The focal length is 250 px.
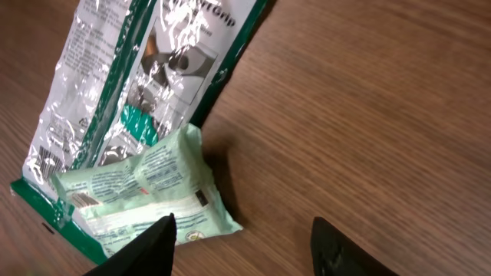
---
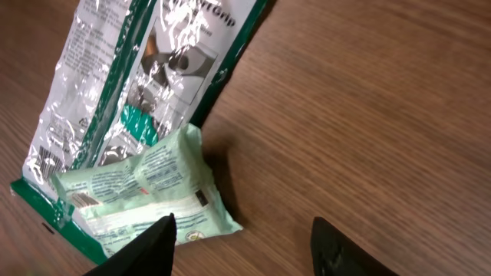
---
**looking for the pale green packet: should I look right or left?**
left

